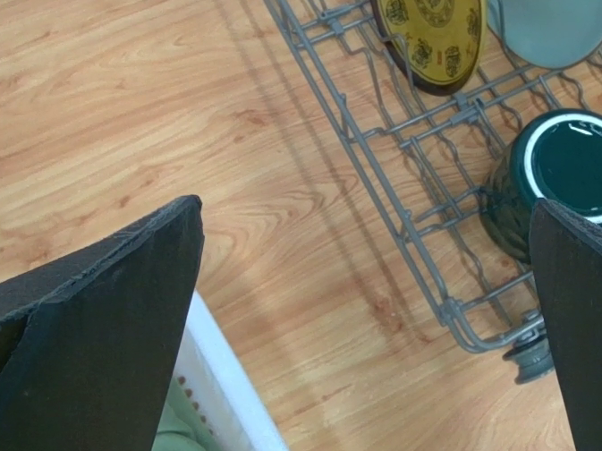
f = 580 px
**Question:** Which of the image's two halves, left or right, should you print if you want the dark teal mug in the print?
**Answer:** right

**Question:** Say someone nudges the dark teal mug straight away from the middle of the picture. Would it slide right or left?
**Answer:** right

